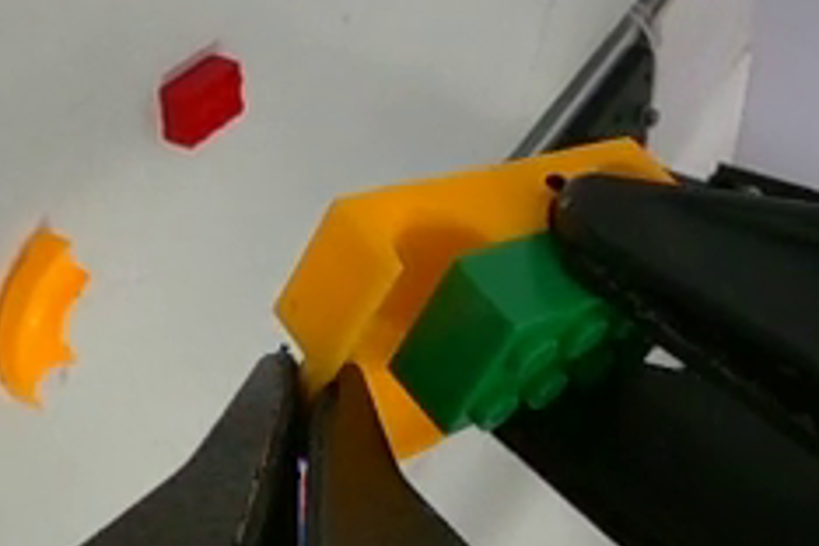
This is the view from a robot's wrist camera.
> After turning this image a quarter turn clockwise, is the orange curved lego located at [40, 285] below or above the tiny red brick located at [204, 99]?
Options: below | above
above
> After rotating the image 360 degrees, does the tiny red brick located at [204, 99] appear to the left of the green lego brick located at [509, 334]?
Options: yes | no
yes
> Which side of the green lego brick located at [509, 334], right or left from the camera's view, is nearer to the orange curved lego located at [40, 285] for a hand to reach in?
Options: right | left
left
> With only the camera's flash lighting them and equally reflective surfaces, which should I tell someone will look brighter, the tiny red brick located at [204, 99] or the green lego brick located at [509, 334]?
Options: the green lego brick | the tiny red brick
the green lego brick
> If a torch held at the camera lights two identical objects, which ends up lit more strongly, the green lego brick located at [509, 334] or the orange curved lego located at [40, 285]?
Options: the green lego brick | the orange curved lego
the green lego brick
